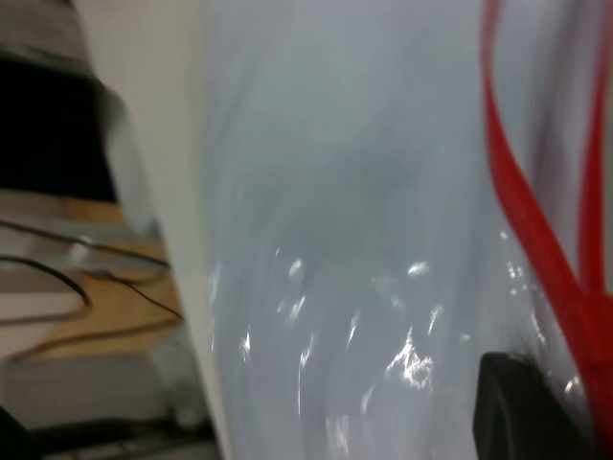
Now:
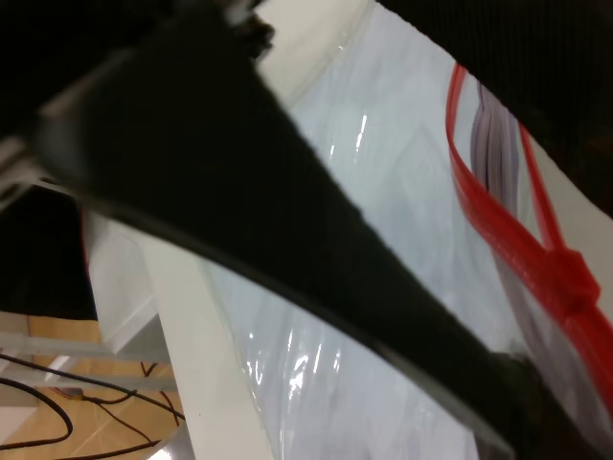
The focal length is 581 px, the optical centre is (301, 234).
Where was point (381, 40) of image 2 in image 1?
out of view
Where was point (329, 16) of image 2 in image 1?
out of view
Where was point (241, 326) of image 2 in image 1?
[219, 175]
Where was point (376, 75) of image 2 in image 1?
out of view
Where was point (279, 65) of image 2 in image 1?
out of view
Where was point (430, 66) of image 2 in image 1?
out of view
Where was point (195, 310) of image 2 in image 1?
[172, 164]
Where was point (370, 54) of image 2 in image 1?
out of view
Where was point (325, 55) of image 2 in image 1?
out of view
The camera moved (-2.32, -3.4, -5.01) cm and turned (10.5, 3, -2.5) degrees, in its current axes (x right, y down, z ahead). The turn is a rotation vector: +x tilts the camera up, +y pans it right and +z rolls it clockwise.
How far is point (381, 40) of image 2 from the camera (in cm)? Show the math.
In image 1: out of view, so can't triangulate
Depth ≈ 33.3 cm
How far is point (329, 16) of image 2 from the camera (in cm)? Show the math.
In image 1: out of view, so can't triangulate
Depth ≈ 36.8 cm
